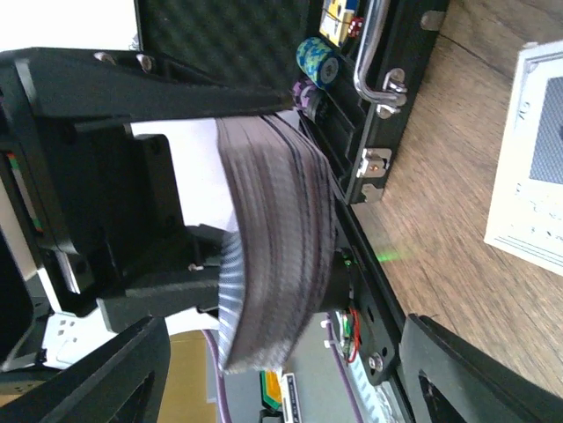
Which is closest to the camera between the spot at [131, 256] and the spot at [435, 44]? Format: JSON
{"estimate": "spot at [131, 256]"}

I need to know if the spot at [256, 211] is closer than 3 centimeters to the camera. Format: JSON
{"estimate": false}

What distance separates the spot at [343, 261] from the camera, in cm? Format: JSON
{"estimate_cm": 34.6}

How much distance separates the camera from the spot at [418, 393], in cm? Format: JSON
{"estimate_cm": 8.9}

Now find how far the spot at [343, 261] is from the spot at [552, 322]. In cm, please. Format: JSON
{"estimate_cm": 20.0}

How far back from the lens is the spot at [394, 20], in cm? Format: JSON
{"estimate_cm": 21.6}

